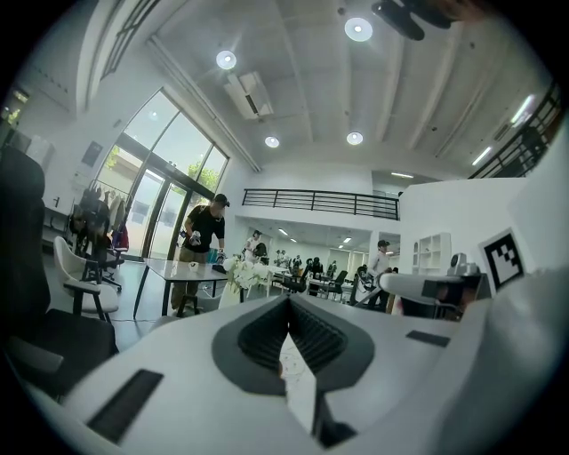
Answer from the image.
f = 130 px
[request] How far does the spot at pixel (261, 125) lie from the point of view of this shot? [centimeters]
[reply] 451.0 cm
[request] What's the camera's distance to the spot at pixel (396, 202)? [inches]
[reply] 151.7 in
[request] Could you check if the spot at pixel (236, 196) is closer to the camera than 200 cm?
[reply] nope
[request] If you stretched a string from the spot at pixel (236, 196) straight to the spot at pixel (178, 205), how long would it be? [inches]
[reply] 92.1 in
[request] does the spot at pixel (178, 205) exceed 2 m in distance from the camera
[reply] yep
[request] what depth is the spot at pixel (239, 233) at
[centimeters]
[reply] 574.1 cm
